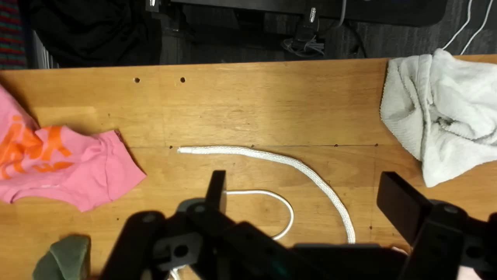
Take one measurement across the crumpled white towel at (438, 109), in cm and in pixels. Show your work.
Physical size ≈ 21.1 cm
Edge pixels: (438, 49), (438, 184)
Apparent size = 184 − 49 = 135 px
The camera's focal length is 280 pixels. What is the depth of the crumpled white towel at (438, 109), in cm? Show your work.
Depth = focal length × physical size / apparent size = 280 × 21.1 / 135 = 43.8 cm
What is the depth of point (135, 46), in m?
1.404
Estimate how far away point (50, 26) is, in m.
1.356
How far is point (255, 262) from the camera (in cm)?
8.0
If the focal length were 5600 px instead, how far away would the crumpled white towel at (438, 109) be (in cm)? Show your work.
Depth = focal length × physical size / apparent size = 5600 × 21.1 / 135 = 875.3 cm
